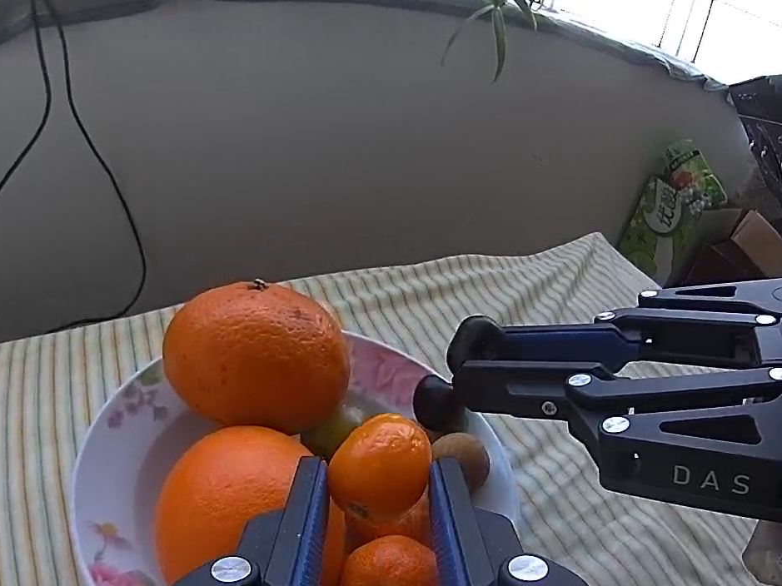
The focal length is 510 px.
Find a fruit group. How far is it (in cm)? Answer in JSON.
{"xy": [256, 352], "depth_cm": 17.2}
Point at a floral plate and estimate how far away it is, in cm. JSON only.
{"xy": [146, 427], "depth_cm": 20.3}
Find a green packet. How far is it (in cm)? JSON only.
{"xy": [654, 243], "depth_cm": 75.4}
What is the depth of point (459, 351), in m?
0.184
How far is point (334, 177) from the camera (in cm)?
50.2
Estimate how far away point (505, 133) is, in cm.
55.9
